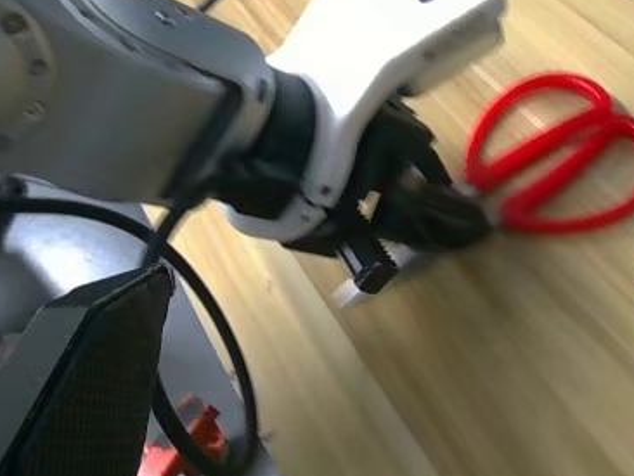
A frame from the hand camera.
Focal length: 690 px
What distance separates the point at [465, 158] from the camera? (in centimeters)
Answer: Maybe 33.9 centimeters.
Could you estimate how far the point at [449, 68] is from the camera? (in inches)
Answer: Its depth is about 9.0 inches.
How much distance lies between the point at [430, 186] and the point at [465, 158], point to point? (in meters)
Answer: About 0.080 meters apart.
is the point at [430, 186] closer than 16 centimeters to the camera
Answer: no
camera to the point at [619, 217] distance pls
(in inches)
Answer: It's roughly 11.8 inches from the lens.
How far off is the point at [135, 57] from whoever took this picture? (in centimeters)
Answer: Somewhere near 17.6 centimeters.
